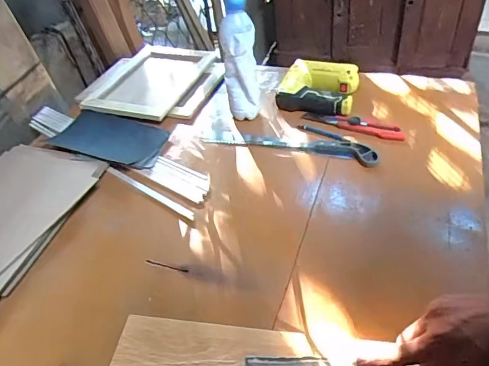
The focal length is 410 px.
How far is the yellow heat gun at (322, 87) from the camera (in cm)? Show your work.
Edges: (279, 84), (356, 91)
Physical span parallel to the image plane ≈ 16.3 cm
Span in pixels = sqrt((356 - 279)^2 + (91 - 84)^2) = 77 px
Depth = focal length * physical span / span in pixels = 410 * 16.3 / 77 = 86.8 cm
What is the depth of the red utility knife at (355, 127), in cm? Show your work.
Edges: (304, 113), (405, 138)
Physical span parallel to the image plane ≈ 19.9 cm
Span in pixels = sqrt((405 - 304)^2 + (138 - 113)^2) = 104 px
Depth = focal length * physical span / span in pixels = 410 * 19.9 / 104 = 78.5 cm
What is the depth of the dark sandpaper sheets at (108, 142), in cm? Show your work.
Edges: (51, 138), (153, 165)
Physical span parallel to the image plane ≈ 20.7 cm
Span in pixels = sqrt((153 - 51)^2 + (165 - 138)^2) = 106 px
Depth = focal length * physical span / span in pixels = 410 * 20.7 / 106 = 80.1 cm
